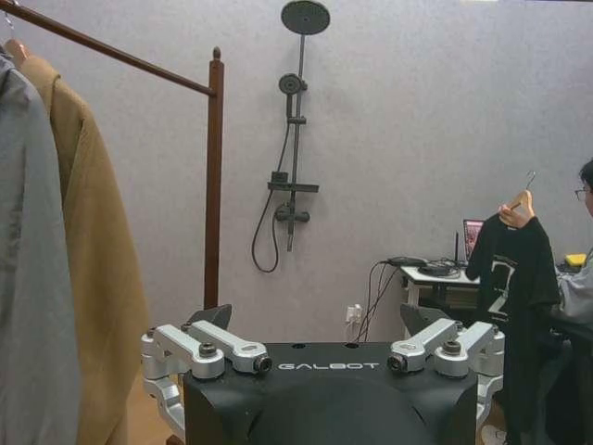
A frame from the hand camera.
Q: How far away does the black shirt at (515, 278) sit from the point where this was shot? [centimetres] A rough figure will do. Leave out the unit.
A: 126
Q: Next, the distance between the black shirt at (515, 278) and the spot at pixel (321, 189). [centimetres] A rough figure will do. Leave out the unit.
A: 109
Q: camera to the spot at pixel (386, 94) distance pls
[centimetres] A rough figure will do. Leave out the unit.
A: 200
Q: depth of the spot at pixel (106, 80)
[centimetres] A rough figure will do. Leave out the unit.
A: 205
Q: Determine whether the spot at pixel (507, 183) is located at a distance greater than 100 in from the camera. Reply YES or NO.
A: NO
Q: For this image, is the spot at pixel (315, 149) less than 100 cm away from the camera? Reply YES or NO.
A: NO
